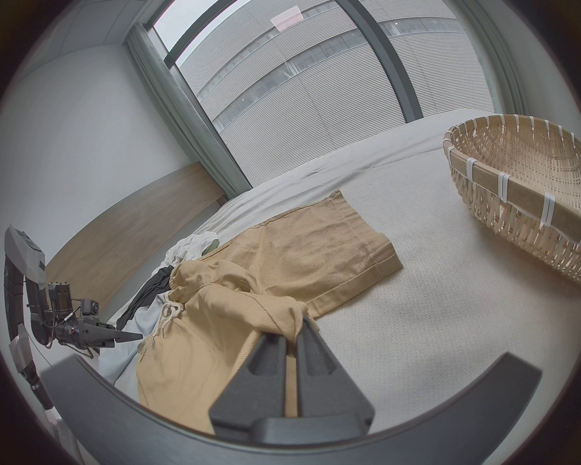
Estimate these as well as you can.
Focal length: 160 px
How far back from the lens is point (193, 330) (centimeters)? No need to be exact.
19
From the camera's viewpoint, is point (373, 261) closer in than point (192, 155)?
Yes.
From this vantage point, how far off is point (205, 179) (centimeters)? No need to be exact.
122
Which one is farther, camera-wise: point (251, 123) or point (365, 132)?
point (251, 123)
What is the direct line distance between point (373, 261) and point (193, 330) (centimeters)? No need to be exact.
26
